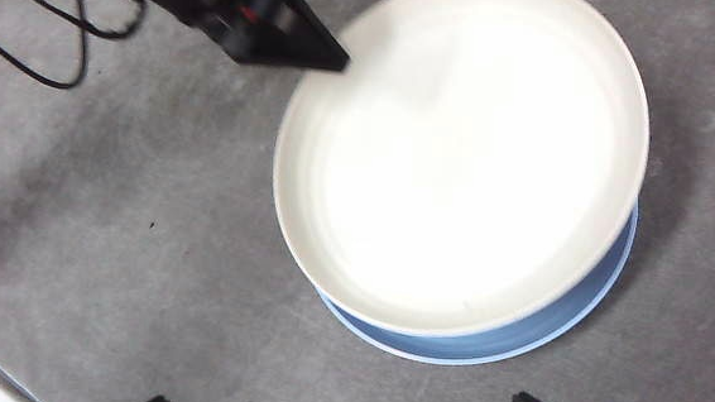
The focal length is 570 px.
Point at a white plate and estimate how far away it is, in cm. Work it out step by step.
Location: (459, 176)
Edges: (276, 154), (646, 154)
Size in pixels = 646 - 276 = 370 px
Real size ≈ 19.9 cm
Depth = focal length * real size / size in pixels = 570 * 19.9 / 370 = 30.7 cm
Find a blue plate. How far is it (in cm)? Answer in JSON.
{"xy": [523, 335], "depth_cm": 31.5}
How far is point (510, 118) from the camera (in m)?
0.323
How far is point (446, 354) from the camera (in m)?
0.322
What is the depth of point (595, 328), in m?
0.322
